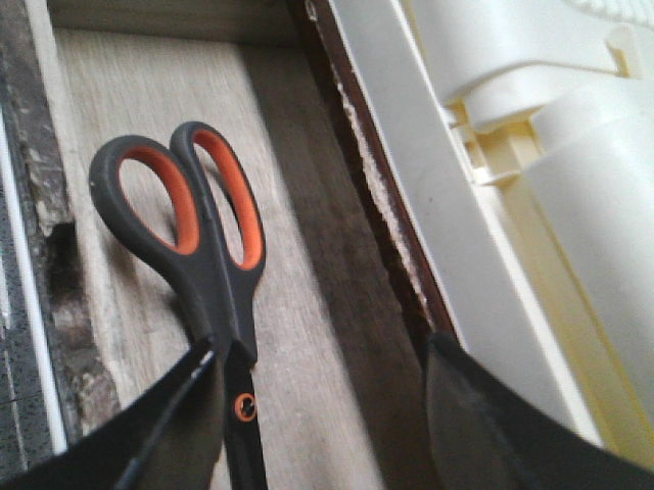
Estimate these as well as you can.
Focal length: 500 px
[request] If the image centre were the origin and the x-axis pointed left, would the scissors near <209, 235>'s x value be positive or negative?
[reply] positive
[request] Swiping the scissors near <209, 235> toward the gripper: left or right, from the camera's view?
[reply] right
